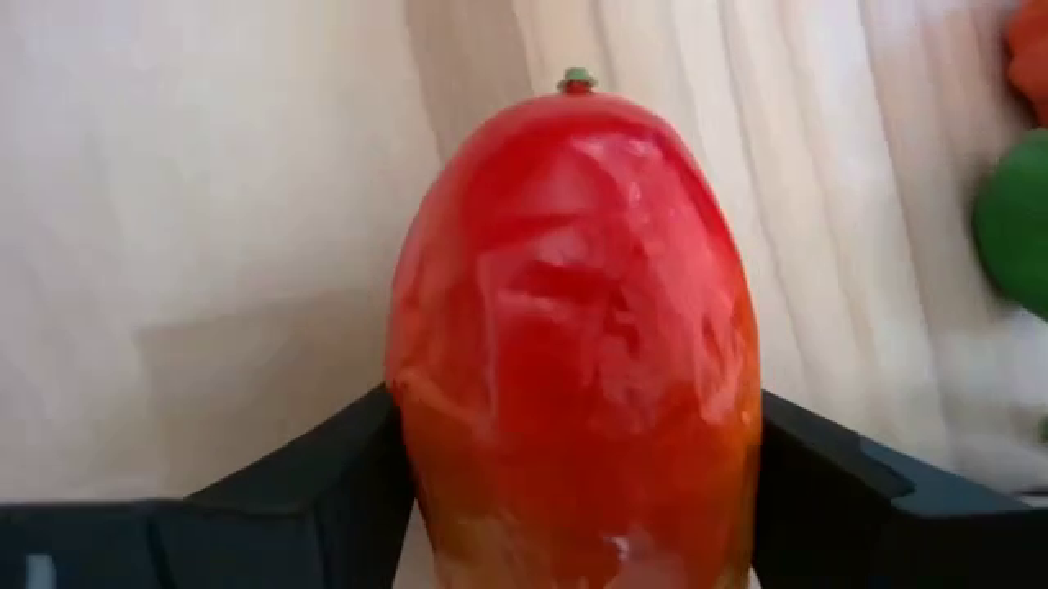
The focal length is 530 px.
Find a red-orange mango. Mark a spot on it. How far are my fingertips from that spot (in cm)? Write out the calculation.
Where the fingertips would meet: at (572, 388), depth: about 10.9 cm
Red-orange mango: at (572, 328), depth: about 6.8 cm
Forward = object depth - fingertip depth = 6.8 - 10.9 = -4.1 cm
Right of the fingertips: about -0.4 cm
Down from the fingertips: about -1.5 cm
Straight-line distance = sqrt(forward^2 + right^2 + down^2) = sqrt((-4.1)^2 + (-0.4)^2 + (-1.5)^2) = 4.4 cm
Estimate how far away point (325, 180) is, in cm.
11.3
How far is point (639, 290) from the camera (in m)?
0.07
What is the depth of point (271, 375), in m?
0.11
